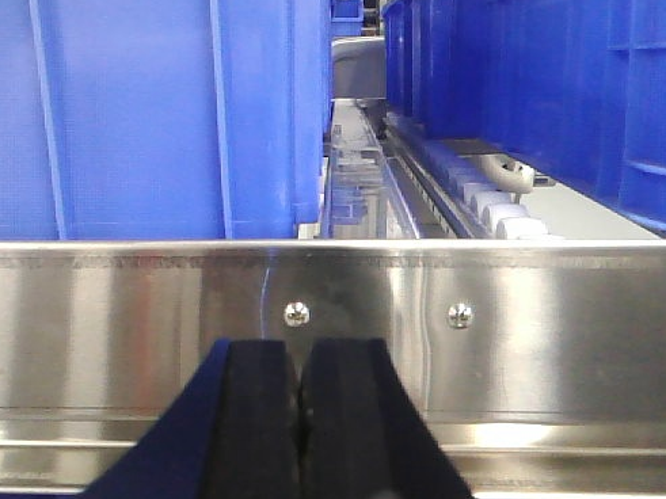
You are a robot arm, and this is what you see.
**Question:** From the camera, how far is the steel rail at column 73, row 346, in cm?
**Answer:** 25.9 cm.

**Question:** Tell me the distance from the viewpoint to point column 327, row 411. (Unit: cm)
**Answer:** 9.4 cm.

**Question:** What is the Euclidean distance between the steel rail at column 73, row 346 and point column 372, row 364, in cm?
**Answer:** 18.7 cm.

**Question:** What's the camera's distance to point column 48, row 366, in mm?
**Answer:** 257 mm.

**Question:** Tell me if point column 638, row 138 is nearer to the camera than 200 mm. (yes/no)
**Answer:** No.

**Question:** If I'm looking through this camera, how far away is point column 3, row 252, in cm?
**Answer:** 25.4 cm.

